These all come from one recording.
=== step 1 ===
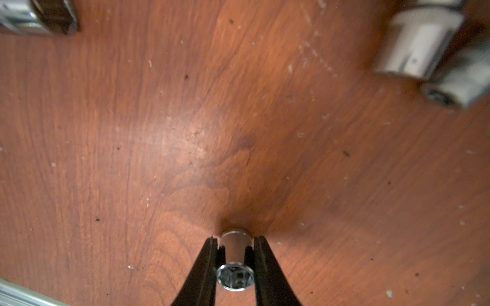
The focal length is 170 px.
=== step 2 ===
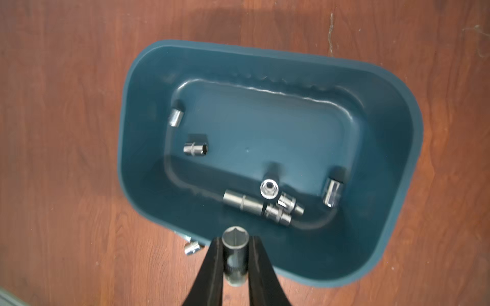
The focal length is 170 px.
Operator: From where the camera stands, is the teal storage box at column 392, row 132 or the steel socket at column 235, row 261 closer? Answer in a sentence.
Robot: The steel socket is closer.
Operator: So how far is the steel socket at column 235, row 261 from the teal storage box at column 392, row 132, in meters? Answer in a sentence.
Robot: My estimate is 0.144 metres.
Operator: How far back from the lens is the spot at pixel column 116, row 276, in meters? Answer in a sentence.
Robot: That's 0.290 metres.
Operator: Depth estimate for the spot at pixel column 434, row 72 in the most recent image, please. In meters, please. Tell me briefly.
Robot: 0.158 metres, roughly.
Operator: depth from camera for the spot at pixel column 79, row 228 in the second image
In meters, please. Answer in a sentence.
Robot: I'd estimate 0.299 metres.
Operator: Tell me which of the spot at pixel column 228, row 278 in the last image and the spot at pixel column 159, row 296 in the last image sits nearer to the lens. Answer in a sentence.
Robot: It's the spot at pixel column 228, row 278 in the last image.
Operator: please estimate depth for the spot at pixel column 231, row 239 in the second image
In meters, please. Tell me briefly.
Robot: Close to 0.083 metres.
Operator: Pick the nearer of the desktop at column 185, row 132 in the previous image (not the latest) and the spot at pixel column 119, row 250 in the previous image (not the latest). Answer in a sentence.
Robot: The nearer one is the desktop at column 185, row 132 in the previous image (not the latest).
